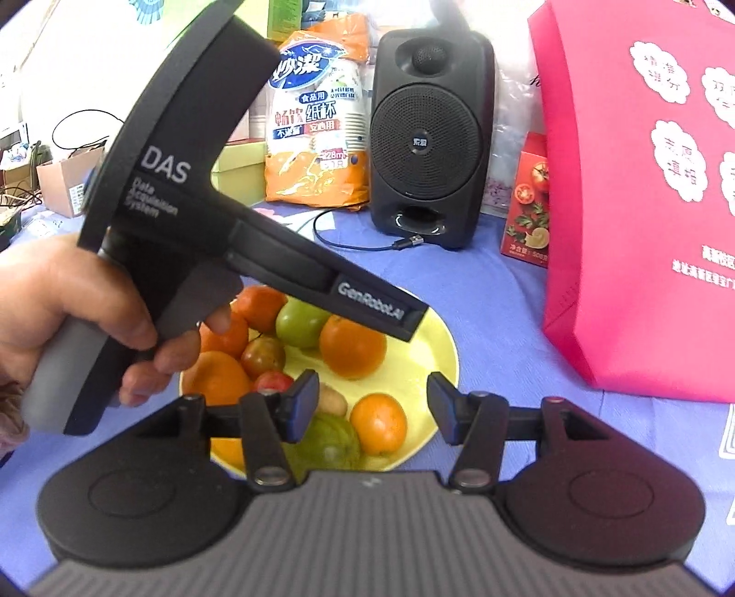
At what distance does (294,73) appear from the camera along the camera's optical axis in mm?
363

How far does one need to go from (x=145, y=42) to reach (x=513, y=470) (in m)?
0.95

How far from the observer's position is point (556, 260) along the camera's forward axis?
0.23 meters

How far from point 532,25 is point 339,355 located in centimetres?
40.3

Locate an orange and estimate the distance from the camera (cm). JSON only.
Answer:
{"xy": [353, 349], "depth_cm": 19.8}

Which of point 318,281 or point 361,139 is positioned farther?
point 361,139

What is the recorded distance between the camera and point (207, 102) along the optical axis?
0.08 metres

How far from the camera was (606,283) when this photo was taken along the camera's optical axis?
180mm

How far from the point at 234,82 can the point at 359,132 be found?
348 mm

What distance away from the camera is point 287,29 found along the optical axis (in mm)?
351

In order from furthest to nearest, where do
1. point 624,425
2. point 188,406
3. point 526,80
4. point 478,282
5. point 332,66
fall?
point 332,66 → point 526,80 → point 478,282 → point 624,425 → point 188,406

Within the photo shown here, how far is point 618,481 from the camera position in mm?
45

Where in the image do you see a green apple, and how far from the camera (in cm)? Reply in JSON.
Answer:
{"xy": [301, 322], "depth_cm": 21.9}

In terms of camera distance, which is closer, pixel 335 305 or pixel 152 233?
pixel 152 233

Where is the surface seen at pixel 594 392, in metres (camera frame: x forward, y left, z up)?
(0.198, -0.159, -0.070)

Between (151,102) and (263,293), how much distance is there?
18.2 centimetres

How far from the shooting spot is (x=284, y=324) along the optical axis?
8.71 inches

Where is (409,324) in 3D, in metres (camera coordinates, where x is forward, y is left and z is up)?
(0.137, -0.016, -0.012)

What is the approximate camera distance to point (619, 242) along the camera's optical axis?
7.07 inches

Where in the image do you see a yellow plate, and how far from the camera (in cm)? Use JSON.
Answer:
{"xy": [437, 349], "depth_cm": 22.6}
